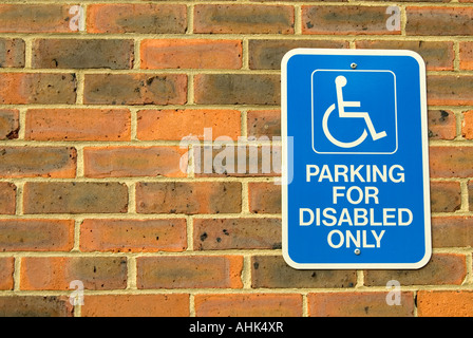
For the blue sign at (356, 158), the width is 0.29 metres.
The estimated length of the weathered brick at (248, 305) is 0.22 metres.
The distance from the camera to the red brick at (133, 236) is 1.69 metres.
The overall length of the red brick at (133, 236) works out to 0.22 metres.
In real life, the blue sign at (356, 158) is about 0.44 metres long.
